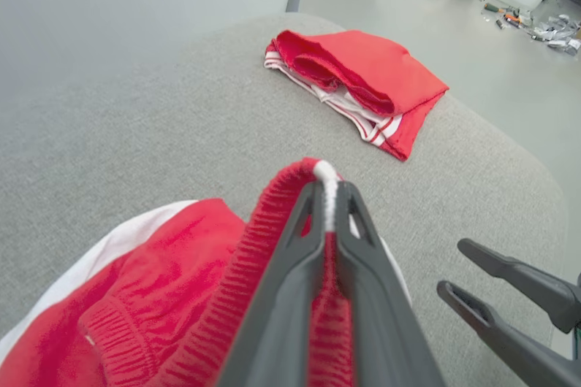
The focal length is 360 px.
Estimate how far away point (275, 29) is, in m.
0.487
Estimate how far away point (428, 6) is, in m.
1.857
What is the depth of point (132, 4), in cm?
63.5
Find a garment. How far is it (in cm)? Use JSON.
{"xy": [349, 66], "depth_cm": 37.7}
